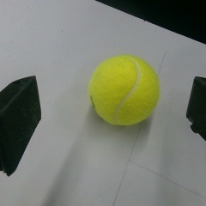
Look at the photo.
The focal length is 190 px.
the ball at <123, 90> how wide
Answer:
2.5 in
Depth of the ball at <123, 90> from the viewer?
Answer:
5.8 in
